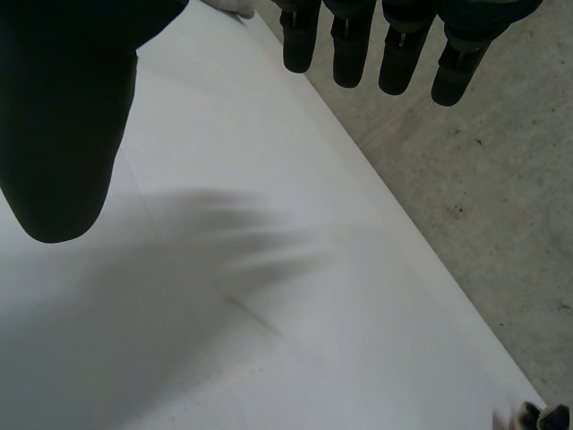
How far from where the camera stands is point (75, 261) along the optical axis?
0.495 ft

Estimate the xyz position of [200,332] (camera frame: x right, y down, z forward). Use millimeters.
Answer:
(-41, 59, 173)

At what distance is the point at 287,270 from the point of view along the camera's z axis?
0.256 m

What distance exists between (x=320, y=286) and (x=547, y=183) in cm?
46.8

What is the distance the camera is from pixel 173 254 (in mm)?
191

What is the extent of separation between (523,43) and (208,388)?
0.664 m

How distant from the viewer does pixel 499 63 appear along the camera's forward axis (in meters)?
0.568

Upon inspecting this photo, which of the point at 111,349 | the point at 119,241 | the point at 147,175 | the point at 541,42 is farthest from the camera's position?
the point at 541,42

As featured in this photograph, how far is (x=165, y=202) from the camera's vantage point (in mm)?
210

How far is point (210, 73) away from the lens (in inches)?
15.00

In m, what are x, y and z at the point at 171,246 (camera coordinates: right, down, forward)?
(-0.061, 0.019, 0.193)

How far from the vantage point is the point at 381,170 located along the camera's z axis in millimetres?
679

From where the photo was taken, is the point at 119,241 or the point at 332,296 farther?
the point at 332,296

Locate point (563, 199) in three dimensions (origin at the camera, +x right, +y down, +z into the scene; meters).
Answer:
(0.420, -0.019, 0.523)

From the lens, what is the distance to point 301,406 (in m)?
0.188

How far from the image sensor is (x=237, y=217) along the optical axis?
252mm

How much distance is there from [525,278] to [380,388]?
1.434ft

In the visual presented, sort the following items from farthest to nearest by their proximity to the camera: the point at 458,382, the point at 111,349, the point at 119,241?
the point at 458,382
the point at 119,241
the point at 111,349

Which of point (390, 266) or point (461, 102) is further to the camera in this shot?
point (461, 102)

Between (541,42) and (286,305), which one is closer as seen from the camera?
(286,305)

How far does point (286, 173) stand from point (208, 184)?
0.400ft

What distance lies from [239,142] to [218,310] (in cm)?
18.0

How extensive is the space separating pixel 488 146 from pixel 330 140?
262 millimetres
